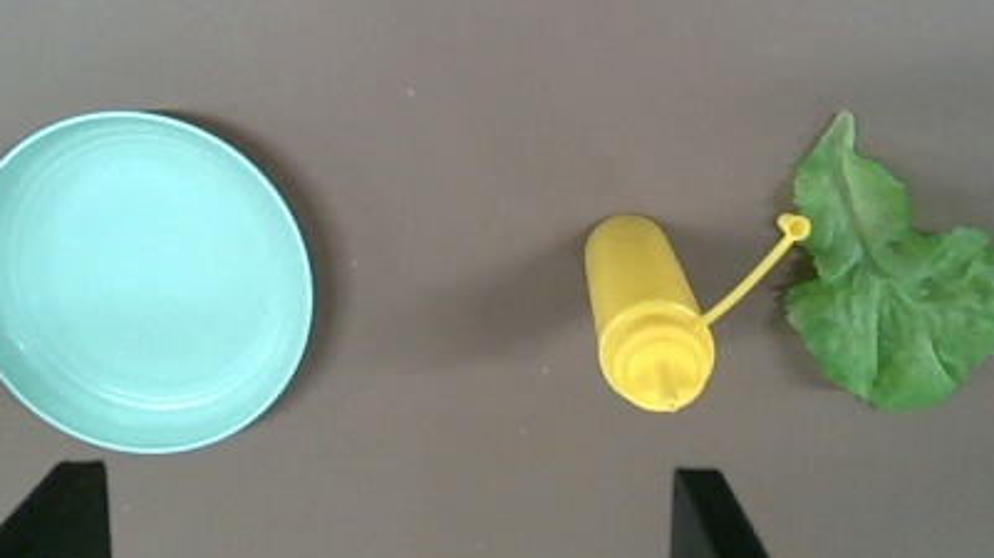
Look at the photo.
Prompt: If the gripper visits the leaf and then comes home, is the homeward part of the trip rightward as seen from the wrist camera?
Response: no

Prompt: To centre the mint-green plate located at column 135, row 259 in view, should the wrist camera pan left or right?
Response: left

Prompt: Suppose the image is mirrored across its vertical midline. Is the leaf then right or left of centre?
Response: left

